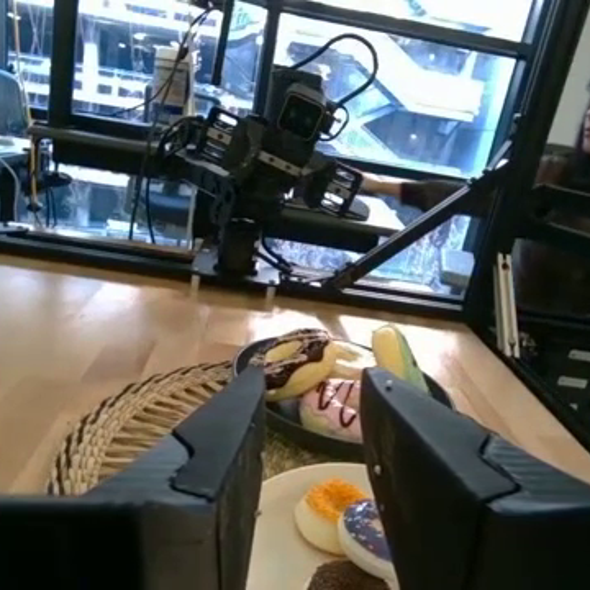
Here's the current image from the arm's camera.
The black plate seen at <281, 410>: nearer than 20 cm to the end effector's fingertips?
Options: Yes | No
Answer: No
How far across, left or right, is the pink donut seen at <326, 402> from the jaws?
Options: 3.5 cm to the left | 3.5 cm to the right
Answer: 3.5 cm to the right
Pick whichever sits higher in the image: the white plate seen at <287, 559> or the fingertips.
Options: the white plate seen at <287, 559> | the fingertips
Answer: the fingertips
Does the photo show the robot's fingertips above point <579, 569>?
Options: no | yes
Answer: yes
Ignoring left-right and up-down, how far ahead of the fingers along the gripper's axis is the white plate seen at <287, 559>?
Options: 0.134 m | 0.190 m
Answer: 0.134 m
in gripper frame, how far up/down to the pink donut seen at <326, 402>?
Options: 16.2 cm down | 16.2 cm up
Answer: 16.2 cm down
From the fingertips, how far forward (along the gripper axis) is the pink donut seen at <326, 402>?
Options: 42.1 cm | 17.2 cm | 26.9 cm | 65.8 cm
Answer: 26.9 cm
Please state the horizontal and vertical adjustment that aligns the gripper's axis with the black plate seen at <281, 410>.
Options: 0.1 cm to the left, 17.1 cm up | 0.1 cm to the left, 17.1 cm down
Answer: 0.1 cm to the left, 17.1 cm down
